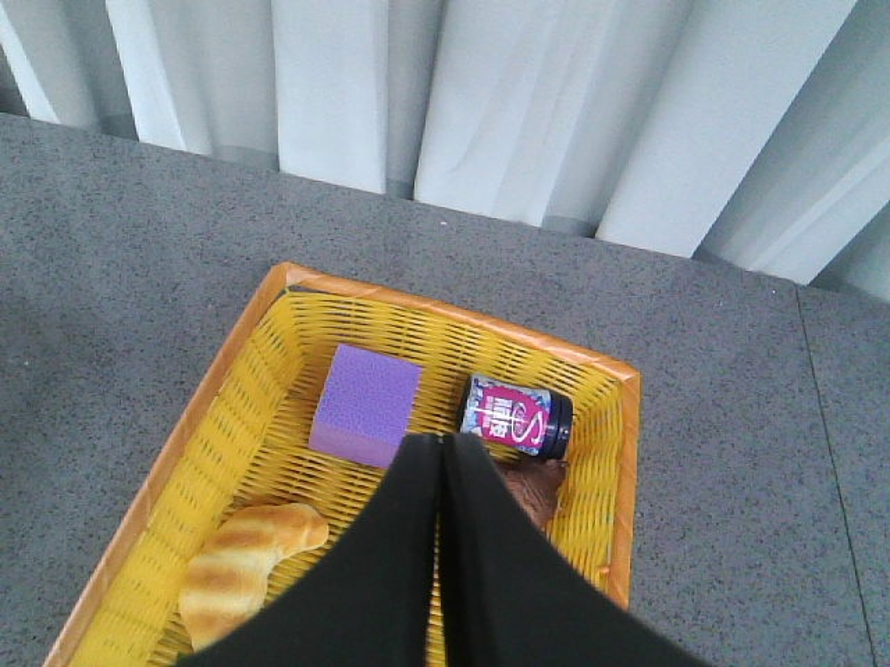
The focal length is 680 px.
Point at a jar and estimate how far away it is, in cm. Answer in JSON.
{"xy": [518, 417], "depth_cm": 48.7}
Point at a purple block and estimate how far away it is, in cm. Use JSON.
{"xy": [365, 405], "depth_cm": 45.2}
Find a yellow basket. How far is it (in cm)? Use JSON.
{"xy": [619, 417], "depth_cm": 49.3}
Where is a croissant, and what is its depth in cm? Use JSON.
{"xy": [251, 549], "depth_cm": 41.1}
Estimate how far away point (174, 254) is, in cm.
57.2
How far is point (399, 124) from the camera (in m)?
0.616
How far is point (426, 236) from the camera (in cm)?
62.9
